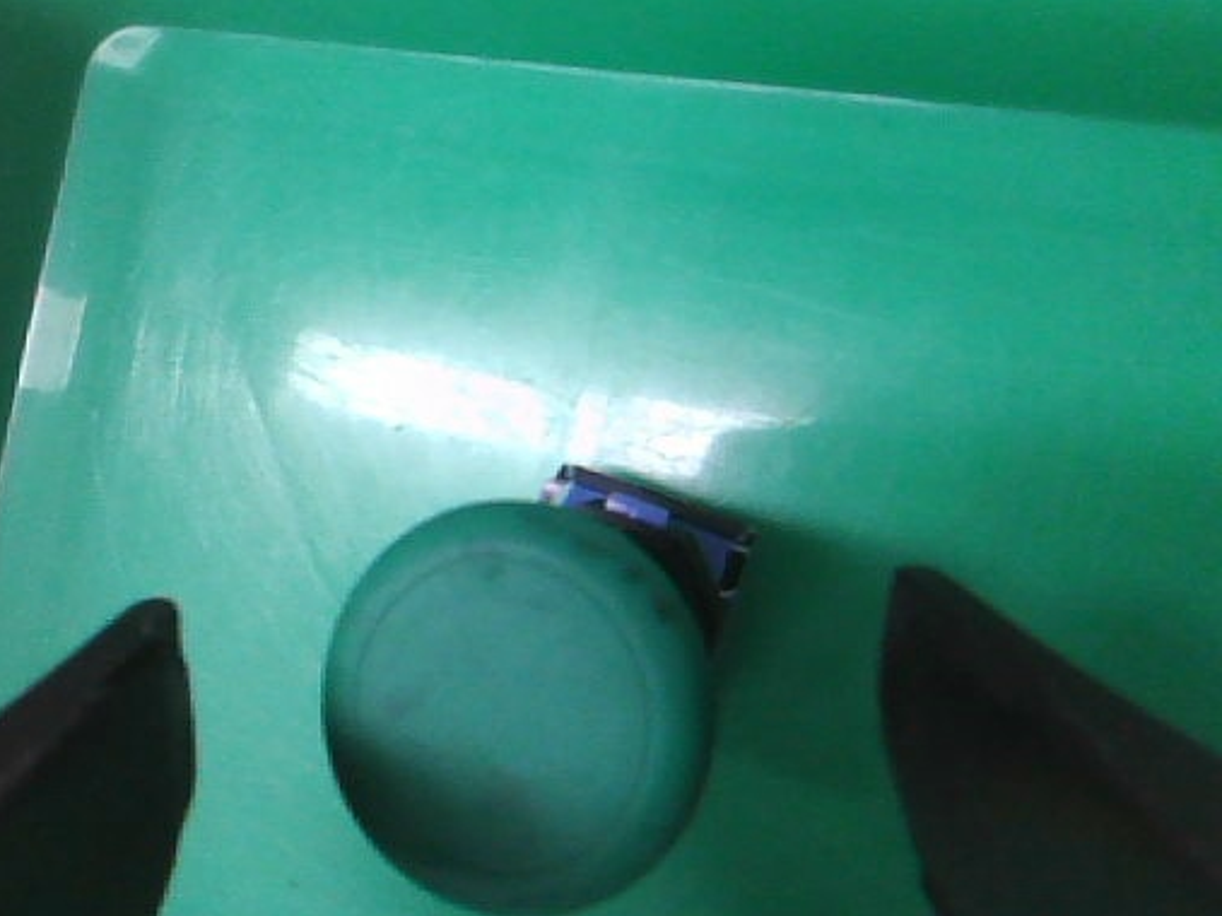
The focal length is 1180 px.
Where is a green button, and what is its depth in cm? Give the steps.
Location: (517, 661)
Opposite edges: (515, 505), (515, 912)
Size in pixels = 912 - 505 = 407 px
Physical size ≈ 3.7 cm
Depth = focal length · physical size / size in pixels = 1180 · 3.7 / 407 = 10.7 cm
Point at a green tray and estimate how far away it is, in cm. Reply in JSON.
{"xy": [871, 227], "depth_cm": 18.5}
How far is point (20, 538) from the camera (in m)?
0.214
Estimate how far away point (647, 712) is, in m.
0.107
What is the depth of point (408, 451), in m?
0.198
